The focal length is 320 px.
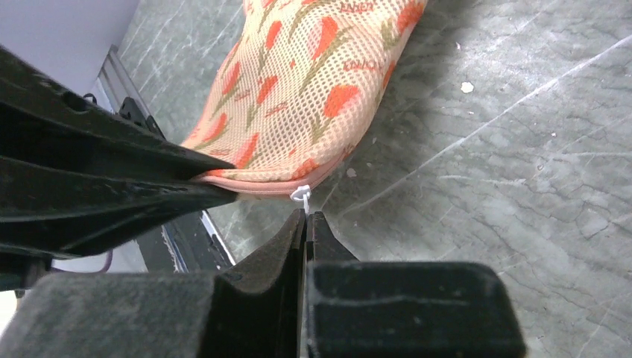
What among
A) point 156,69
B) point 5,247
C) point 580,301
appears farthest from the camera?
point 156,69

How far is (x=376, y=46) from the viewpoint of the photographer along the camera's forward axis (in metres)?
0.173

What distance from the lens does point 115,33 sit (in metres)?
0.615

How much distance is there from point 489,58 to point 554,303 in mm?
139

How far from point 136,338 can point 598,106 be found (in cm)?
20.8

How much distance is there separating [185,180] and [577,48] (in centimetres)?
21.3

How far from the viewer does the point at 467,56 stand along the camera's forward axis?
203 millimetres

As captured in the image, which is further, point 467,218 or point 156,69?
point 156,69

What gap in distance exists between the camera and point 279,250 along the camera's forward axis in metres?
0.092

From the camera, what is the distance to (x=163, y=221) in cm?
17.1

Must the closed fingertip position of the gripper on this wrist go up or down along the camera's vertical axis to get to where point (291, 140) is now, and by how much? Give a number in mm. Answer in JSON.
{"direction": "up", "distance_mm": 38}

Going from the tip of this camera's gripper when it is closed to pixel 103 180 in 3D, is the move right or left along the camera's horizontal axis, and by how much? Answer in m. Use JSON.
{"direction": "left", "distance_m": 0.079}

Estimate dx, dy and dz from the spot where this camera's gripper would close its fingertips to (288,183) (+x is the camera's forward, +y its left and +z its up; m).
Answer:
(0.003, 0.010, 0.016)

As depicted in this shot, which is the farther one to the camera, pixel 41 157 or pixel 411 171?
pixel 411 171

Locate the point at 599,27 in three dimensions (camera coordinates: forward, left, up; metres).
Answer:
(0.164, -0.143, 0.077)

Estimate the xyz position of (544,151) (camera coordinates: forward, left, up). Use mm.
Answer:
(169, -118, 14)

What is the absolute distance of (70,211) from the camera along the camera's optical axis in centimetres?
11.2

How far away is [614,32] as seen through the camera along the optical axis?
0.160m

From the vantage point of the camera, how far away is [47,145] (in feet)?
0.386

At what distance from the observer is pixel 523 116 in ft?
0.584

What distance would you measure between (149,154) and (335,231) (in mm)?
139

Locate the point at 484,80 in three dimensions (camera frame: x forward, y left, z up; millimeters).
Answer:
(194, -98, 59)

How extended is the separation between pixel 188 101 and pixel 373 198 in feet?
0.973

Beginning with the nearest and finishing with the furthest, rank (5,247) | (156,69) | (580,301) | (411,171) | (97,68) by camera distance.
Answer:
(5,247) → (580,301) → (411,171) → (156,69) → (97,68)

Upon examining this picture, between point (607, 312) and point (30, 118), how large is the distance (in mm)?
243

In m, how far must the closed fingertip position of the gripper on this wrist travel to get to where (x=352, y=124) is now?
0.050

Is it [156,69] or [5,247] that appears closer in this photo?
[5,247]
